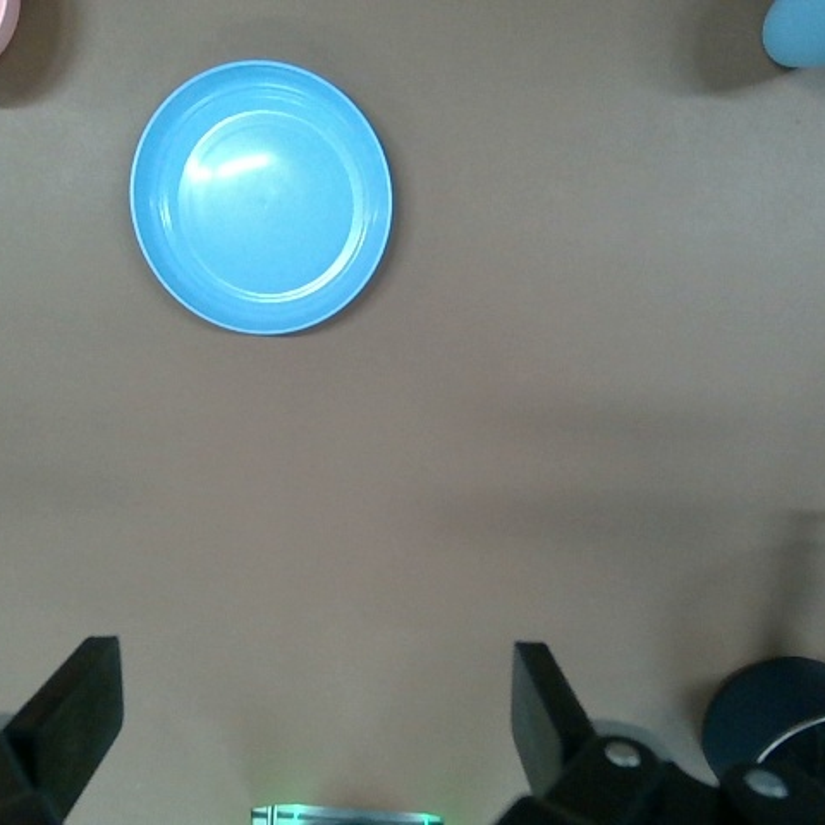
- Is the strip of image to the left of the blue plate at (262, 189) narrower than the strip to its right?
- yes
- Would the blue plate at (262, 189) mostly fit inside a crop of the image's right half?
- no
